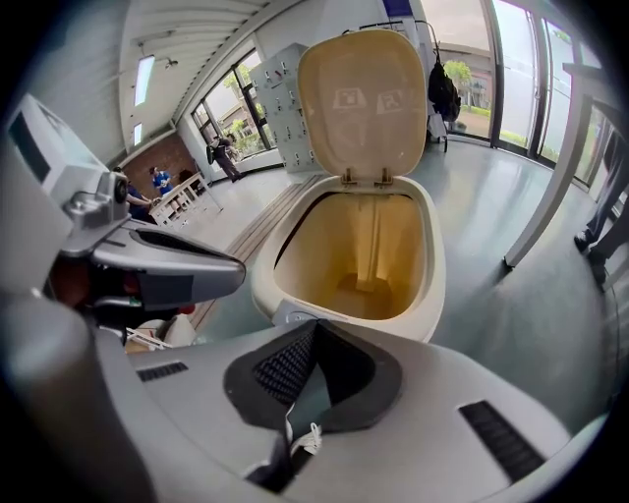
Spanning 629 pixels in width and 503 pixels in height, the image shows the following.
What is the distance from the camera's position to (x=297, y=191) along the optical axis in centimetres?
159.8

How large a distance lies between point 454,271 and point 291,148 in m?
2.495

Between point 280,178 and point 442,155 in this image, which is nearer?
point 442,155

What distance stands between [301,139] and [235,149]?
2438 millimetres

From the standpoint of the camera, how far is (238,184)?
3146 mm

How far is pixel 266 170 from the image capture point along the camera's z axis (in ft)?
10.193

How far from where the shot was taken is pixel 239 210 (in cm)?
201.3

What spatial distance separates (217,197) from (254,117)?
197.2 cm

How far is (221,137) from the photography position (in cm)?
275.8

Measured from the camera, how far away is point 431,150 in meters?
1.199

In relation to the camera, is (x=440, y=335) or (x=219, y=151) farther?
(x=219, y=151)

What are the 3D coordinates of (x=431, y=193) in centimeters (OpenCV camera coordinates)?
(72.9, -34.6, 77.2)

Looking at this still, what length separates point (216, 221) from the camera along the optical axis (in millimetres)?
2049

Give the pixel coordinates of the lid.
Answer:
(364, 99)

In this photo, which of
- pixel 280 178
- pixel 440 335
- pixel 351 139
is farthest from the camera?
pixel 280 178

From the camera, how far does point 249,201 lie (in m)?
2.123

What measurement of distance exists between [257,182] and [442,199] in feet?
9.795

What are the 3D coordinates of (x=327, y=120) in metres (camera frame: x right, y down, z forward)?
(0.018, -0.217, 0.207)
